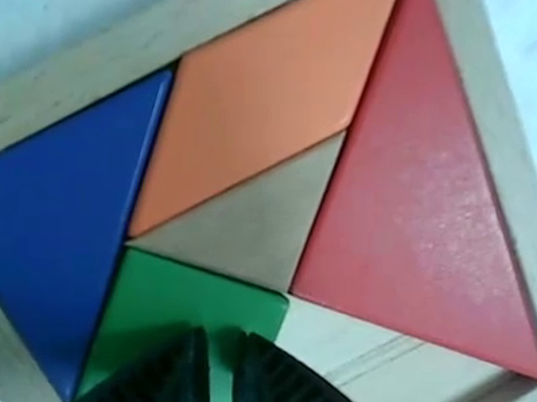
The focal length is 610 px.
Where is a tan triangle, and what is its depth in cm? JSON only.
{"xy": [245, 235], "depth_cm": 12.1}
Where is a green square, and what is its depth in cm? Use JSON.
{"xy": [162, 296], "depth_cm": 11.9}
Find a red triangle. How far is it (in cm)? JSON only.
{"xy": [407, 254], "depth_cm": 13.0}
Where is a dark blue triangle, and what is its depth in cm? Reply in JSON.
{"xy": [37, 214], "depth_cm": 11.2}
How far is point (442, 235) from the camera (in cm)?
13.1
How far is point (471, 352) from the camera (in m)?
0.140
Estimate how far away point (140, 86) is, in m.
0.111
